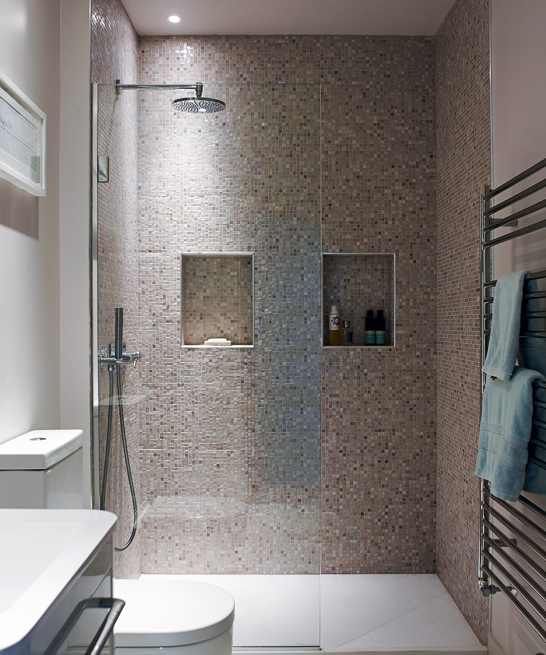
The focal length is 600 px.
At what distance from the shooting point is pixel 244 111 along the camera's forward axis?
2.18 m

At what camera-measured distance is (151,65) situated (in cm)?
296

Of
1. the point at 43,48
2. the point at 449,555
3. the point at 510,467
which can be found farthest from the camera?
the point at 449,555

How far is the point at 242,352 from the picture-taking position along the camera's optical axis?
2.20 metres

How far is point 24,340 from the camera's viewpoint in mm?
1868

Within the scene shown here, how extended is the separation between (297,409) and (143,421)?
0.57 m

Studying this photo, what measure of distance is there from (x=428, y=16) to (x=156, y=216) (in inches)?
66.1

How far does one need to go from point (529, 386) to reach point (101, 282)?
1491 mm

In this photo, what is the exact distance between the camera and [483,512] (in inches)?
81.7

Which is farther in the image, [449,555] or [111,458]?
[449,555]

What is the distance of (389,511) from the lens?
295 centimetres

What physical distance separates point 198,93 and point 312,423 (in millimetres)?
1273

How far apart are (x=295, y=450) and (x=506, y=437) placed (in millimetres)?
773

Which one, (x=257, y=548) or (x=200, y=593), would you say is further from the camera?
(x=257, y=548)

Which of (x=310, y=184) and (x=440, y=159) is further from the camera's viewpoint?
(x=440, y=159)

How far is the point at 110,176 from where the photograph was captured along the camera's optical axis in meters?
2.20

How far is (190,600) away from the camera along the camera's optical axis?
5.80 feet

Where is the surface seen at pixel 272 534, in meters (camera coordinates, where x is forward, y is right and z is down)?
(2.20, 0.00, 0.77)

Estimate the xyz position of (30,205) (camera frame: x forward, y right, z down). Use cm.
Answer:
(192, -78, -39)

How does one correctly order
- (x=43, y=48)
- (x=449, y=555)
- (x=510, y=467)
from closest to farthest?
1. (x=510, y=467)
2. (x=43, y=48)
3. (x=449, y=555)

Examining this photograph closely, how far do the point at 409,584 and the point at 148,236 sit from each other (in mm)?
2021

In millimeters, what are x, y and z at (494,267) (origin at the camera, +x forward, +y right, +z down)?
(2287, 837, -225)

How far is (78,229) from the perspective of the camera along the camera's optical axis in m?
2.20
